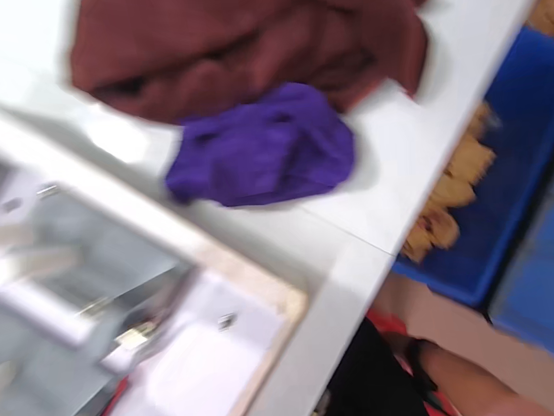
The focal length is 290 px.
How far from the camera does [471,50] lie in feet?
0.907

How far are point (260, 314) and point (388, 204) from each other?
15.9cm

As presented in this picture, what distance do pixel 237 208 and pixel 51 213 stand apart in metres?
0.140

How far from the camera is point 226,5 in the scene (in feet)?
0.714

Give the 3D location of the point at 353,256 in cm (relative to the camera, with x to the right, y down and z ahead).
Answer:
(7.2, 4.6, 27.7)

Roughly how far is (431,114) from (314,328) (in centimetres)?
22.9

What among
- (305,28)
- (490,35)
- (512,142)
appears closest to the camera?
(305,28)

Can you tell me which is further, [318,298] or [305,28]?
[318,298]

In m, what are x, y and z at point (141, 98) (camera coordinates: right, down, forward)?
(-0.114, -0.093, 0.247)

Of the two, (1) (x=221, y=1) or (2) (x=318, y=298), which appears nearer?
(1) (x=221, y=1)

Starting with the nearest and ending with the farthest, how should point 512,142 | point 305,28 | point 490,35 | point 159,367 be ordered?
1. point 159,367
2. point 305,28
3. point 490,35
4. point 512,142

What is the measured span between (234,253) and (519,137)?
693 millimetres

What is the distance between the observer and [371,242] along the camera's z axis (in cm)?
27.7

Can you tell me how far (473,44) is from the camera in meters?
0.278

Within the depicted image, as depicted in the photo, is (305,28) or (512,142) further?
(512,142)

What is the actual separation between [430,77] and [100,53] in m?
0.284

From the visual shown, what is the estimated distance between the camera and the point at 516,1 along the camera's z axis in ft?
0.886

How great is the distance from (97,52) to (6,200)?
12.9 cm

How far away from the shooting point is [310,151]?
240 mm

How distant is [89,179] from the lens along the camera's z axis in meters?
0.211

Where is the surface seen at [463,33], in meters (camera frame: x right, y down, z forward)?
(0.181, -0.170, 0.284)

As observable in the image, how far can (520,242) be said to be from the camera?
0.559 metres

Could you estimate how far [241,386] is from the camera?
21.0 cm
